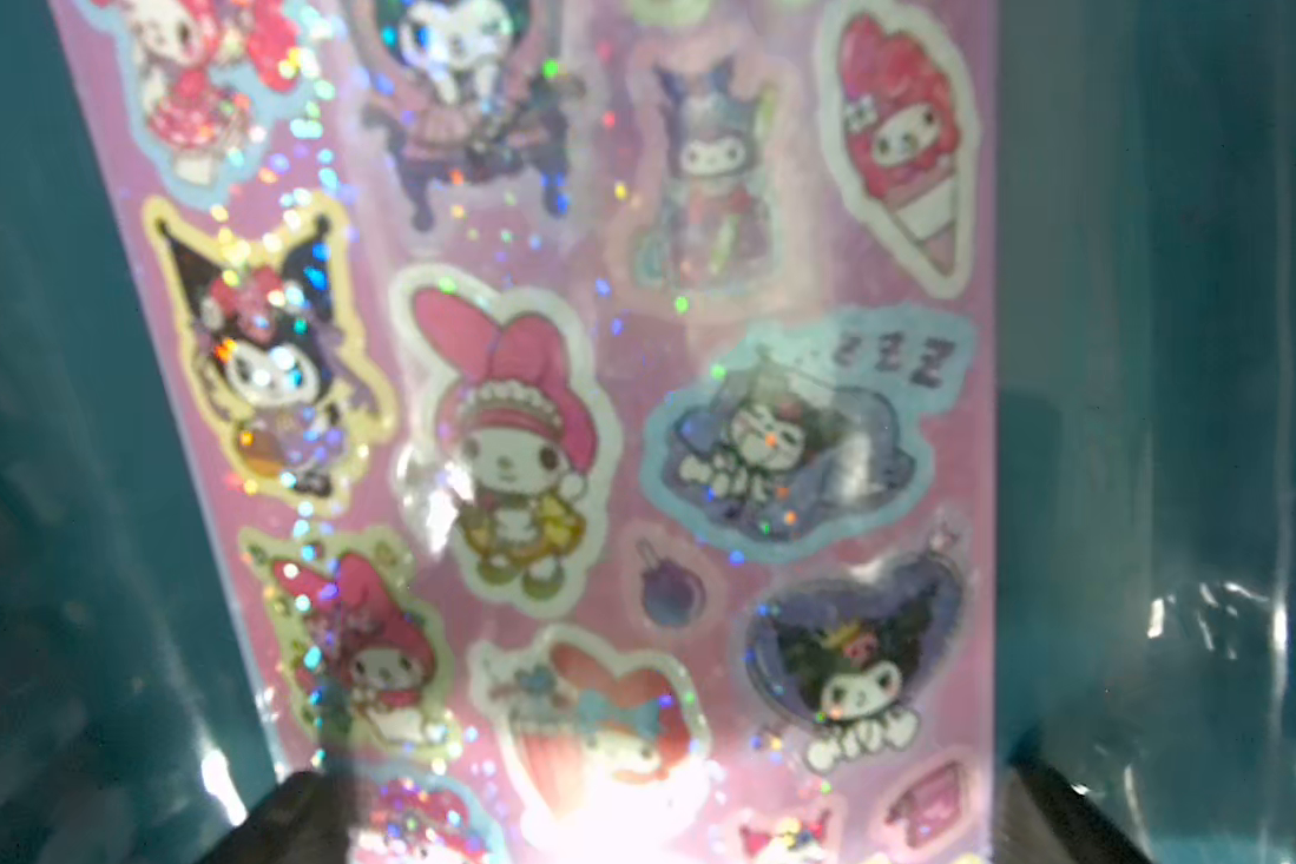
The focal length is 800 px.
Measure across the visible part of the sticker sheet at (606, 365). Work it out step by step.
Real size ≈ 8.5 cm
Opposite edges: (159, 365), (992, 365)
Apparent size = 992 - 159 = 833 px
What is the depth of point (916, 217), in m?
0.076
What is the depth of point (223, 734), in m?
0.097
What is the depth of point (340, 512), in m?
0.085
